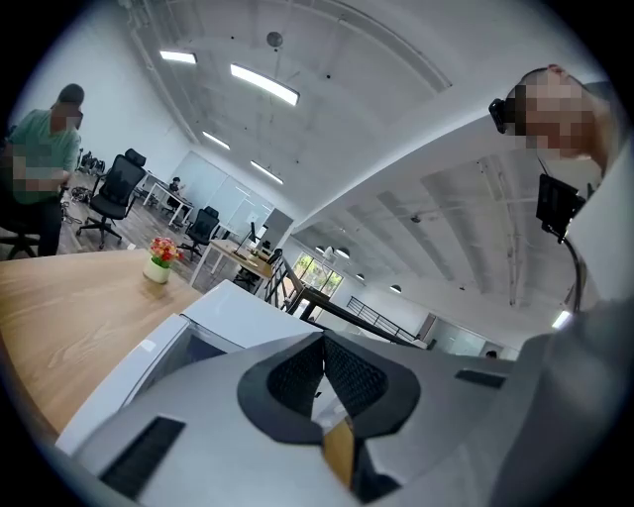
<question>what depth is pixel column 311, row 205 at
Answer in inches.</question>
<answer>about 218.0 inches</answer>
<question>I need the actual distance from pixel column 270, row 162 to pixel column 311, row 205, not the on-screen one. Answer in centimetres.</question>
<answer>about 212.5 centimetres</answer>
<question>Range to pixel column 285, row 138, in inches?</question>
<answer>about 126.1 inches</answer>
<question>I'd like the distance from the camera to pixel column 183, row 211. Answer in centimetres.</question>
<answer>about 356.1 centimetres</answer>
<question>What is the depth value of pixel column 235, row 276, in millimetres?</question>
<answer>about 3146 millimetres</answer>
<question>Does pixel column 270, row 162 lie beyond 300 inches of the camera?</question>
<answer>no</answer>
